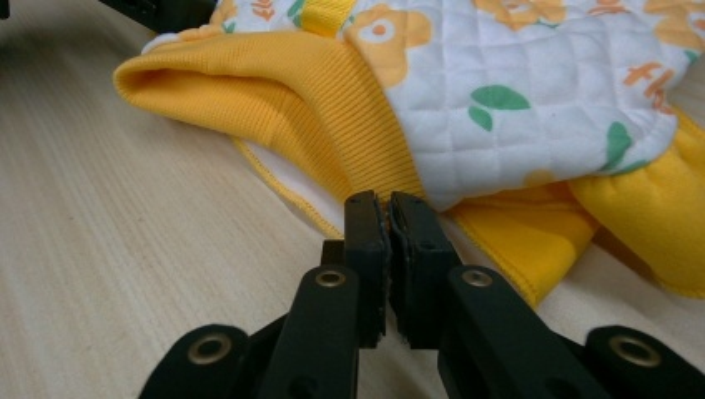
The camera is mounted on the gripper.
1. So how far away from us is point (479, 211) in this picture (mm)?
94mm.
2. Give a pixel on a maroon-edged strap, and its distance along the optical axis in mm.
This image doesn't seem to have a maroon-edged strap in it.
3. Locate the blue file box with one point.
I don't see a blue file box.
4. How far is the garment at (532, 75) from me, looking through this camera (mm)?
79mm.
